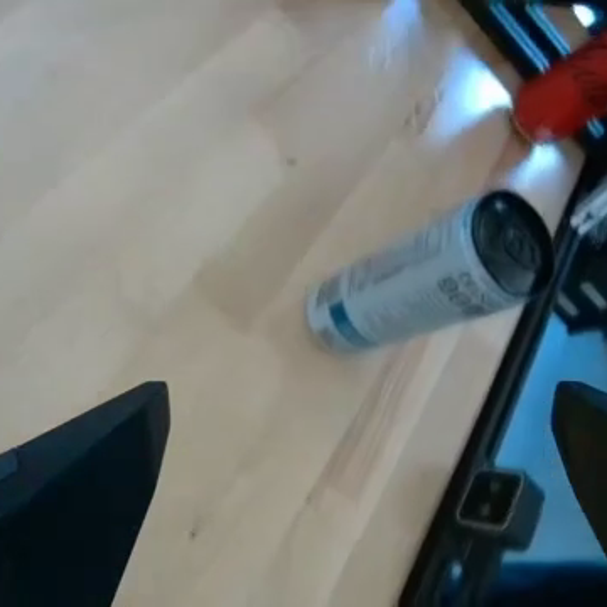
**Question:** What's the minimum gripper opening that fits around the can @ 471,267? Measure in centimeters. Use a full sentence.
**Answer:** Width-wise, the can @ 471,267 comes in at 4.9 cm.

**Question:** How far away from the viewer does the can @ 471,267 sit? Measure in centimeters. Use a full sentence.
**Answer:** Looking through the camera, the can @ 471,267 is about 24.8 cm away.

